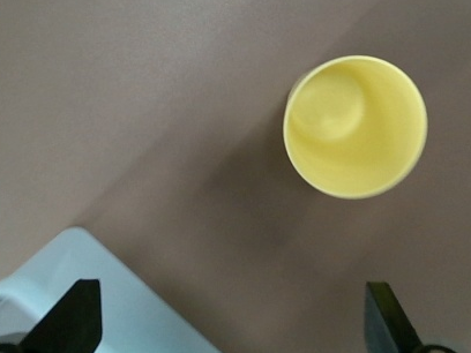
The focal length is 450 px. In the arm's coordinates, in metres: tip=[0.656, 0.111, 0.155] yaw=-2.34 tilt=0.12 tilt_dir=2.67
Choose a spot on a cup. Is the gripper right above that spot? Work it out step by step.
Cup: at (356, 110)
Going straight down, the gripper lands at: (240, 160)
Offset right in the image ≈ 0.084 m
Offset up in the image ≈ 0.034 m
Image right, in the arm's axes = (cos(yaw), sin(yaw)) = (cos(-2.34), sin(-2.34)) = (-0.696, -0.718)
Image up, in the arm's axes = (-sin(yaw), cos(yaw)) = (0.718, -0.696)
Move = offset right × image right + offset up × image up = 0.084 × (-0.696, -0.718) + 0.034 × (0.718, -0.696) = (-0.034, -0.084) m
Target = tip + move = (0.656, 0.111) + (-0.034, -0.084) = (0.622, 0.027) m
Distance to move = √((-0.034)² + (-0.084)²) = 0.091 m
Lined up (within 0.02 m)? 0.091 ≥ 0.02, so no
